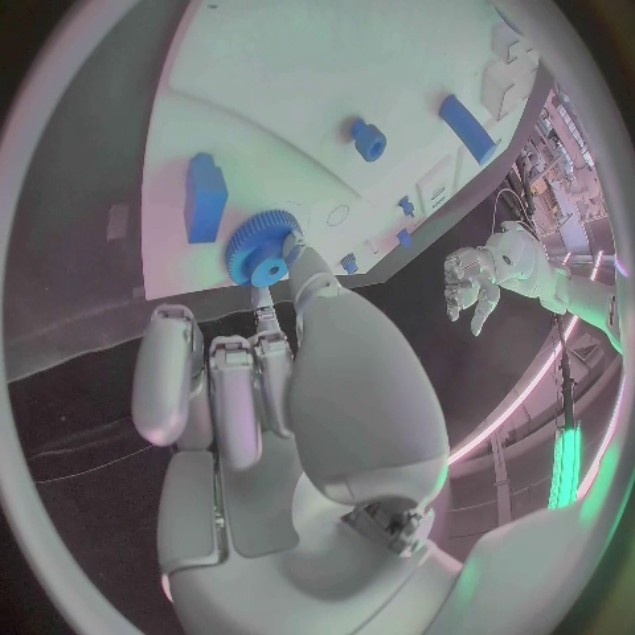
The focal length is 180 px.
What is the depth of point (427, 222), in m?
0.314
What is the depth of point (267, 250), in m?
0.113
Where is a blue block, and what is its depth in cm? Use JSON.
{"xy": [205, 197], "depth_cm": 5.0}
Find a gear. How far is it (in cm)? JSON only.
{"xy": [261, 253], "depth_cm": 11.2}
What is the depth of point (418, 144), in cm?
9.4
